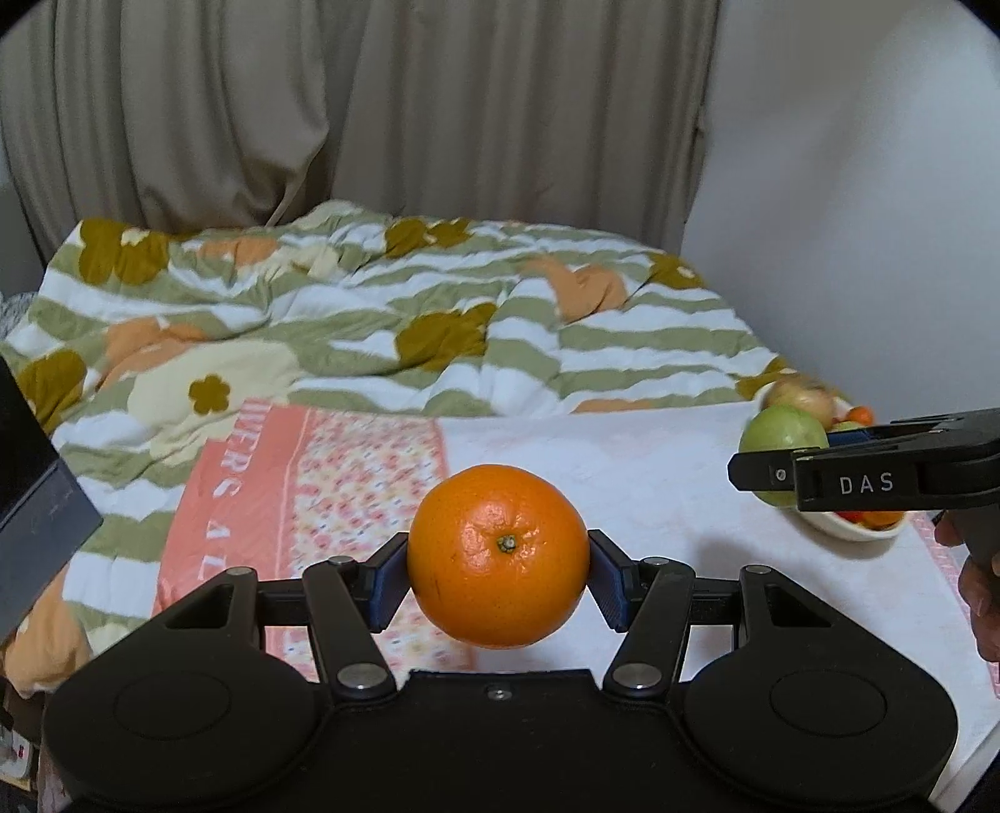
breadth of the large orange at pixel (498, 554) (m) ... 0.052
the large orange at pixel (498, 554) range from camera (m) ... 0.121
